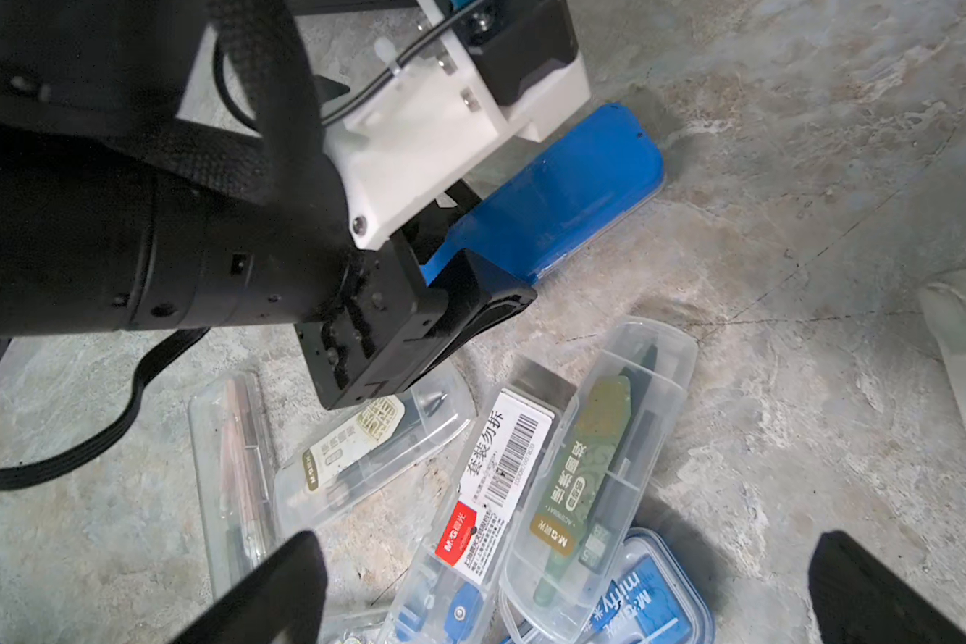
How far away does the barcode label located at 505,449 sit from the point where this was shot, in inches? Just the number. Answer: 9.2
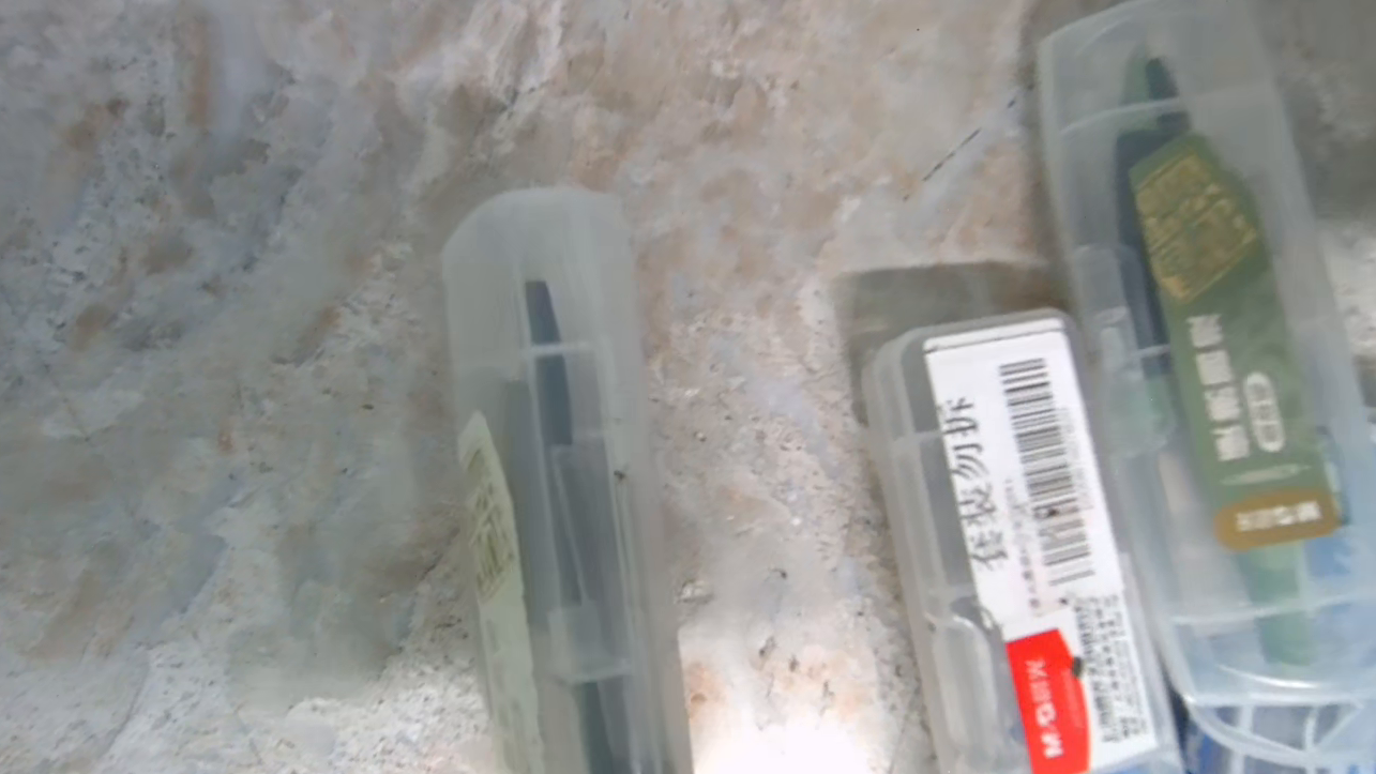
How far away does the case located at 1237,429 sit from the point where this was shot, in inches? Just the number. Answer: 5.4
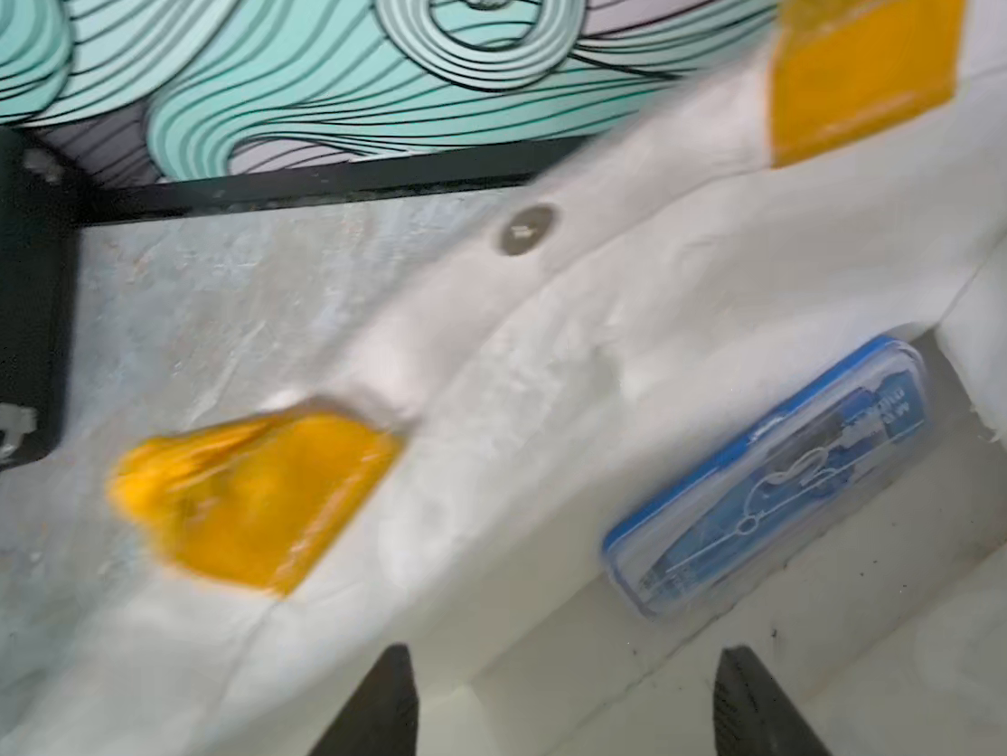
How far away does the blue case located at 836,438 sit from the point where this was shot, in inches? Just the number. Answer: 10.0
